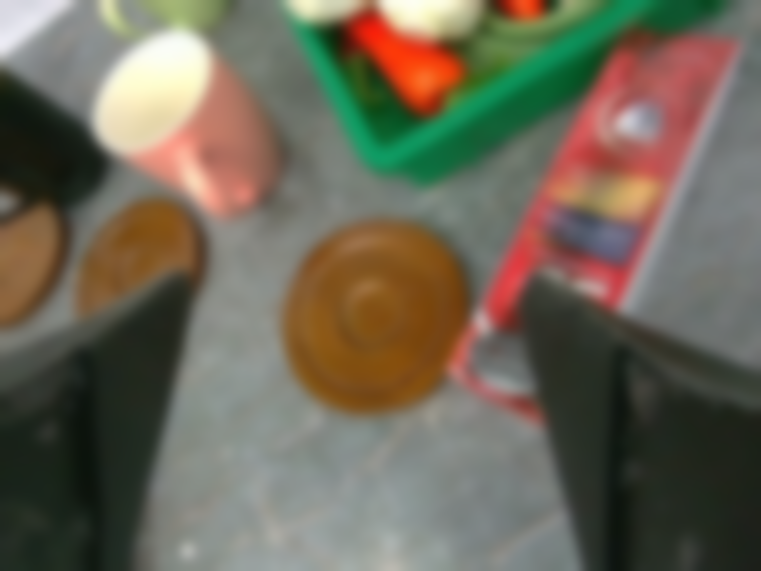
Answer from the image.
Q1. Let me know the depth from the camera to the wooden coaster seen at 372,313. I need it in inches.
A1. 12.8

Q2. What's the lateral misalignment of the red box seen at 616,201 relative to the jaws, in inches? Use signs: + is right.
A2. +4.7

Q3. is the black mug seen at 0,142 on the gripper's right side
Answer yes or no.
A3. No.

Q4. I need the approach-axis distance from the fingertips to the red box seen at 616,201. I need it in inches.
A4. 3.5

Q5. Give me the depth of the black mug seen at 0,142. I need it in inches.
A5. 15.5

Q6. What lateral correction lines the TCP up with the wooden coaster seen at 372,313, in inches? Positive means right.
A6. +0.4

